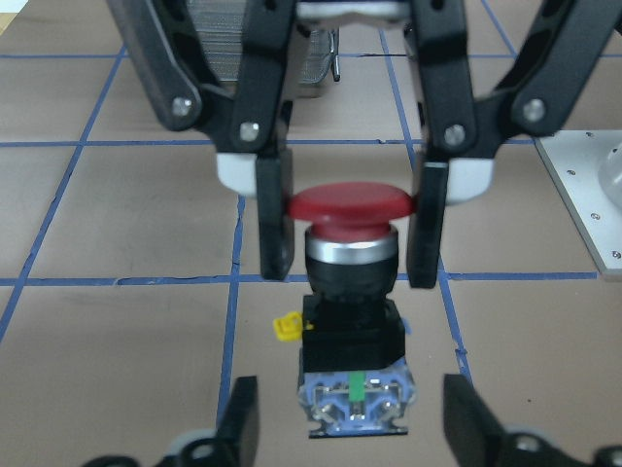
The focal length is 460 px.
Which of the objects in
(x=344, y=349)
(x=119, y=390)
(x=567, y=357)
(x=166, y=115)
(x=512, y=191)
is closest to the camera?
(x=166, y=115)

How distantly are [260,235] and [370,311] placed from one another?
0.045 meters

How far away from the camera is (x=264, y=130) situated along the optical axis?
12.8 centimetres

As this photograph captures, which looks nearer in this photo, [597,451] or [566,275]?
[597,451]

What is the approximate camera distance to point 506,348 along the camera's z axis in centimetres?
46.4

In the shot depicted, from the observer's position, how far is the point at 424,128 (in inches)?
5.24

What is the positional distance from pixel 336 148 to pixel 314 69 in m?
0.162

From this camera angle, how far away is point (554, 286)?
0.508 meters

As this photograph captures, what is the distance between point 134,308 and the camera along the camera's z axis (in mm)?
468

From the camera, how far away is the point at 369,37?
2.581ft

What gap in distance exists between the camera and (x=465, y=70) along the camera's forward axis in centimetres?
12.0

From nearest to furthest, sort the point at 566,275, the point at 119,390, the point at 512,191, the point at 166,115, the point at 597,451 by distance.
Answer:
the point at 597,451 < the point at 166,115 < the point at 119,390 < the point at 566,275 < the point at 512,191

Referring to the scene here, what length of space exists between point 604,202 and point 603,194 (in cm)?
1.4

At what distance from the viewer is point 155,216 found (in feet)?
1.755

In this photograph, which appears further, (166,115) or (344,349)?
(344,349)

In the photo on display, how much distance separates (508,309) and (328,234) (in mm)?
408

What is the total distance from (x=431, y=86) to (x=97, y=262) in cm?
46.7

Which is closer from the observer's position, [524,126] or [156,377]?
[524,126]

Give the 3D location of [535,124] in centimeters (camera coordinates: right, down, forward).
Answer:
(5.8, -2.9, 12.2)

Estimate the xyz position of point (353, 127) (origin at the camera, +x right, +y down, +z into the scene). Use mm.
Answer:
(50, -149, 642)

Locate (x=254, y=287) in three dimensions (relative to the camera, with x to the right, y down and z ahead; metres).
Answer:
(-0.068, 0.058, 0.488)

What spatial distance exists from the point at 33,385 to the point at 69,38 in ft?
1.898

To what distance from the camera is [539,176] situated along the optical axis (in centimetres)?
60.3
